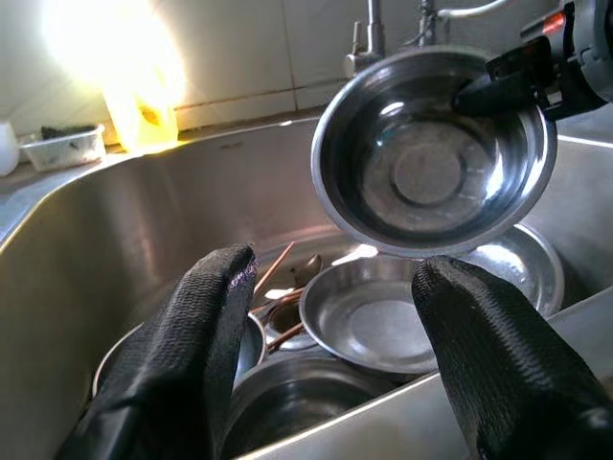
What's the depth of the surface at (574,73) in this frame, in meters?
0.216 meters
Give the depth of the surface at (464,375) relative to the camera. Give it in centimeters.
7.5 centimeters
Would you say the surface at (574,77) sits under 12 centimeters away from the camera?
No
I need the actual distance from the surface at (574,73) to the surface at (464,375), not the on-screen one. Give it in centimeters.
21.7 centimeters
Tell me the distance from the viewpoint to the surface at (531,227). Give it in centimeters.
38.2 centimeters
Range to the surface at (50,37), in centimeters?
47.0 centimeters
